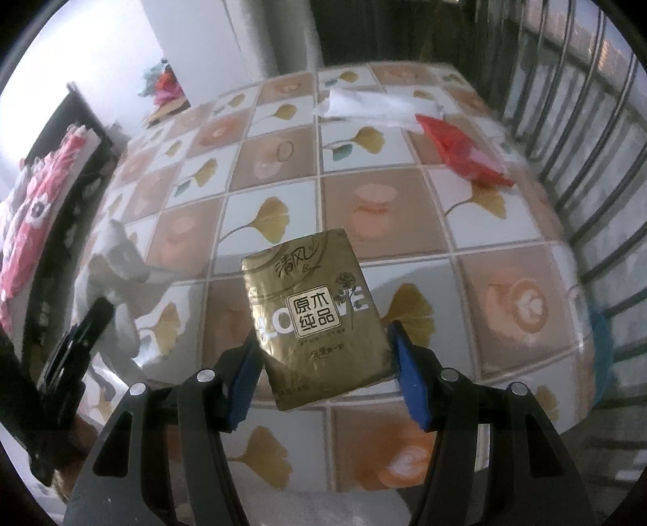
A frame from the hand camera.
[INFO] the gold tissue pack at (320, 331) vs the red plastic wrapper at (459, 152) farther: The red plastic wrapper
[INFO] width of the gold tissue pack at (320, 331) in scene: 5.4 cm
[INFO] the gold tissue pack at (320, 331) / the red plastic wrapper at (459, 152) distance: 22.0 cm
